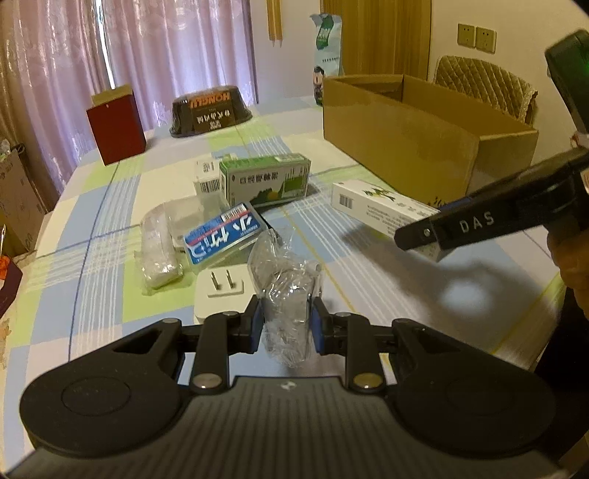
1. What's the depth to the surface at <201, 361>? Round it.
About 7 centimeters from the camera.
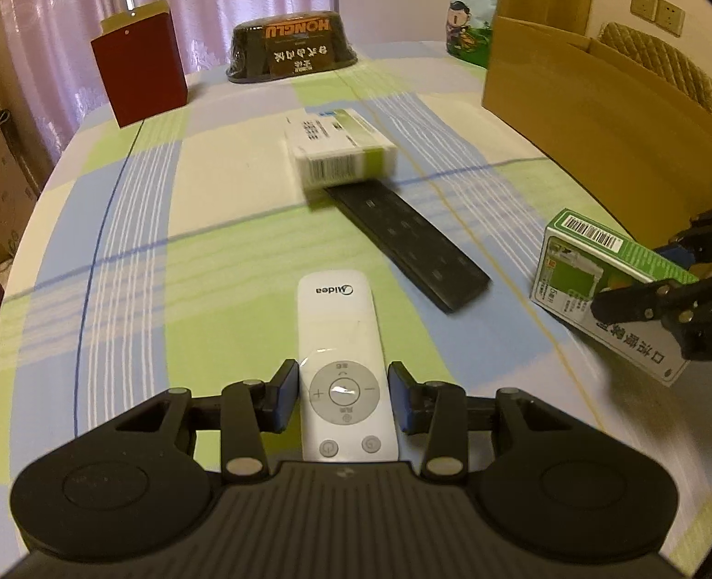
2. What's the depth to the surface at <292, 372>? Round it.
About 14 centimeters from the camera.
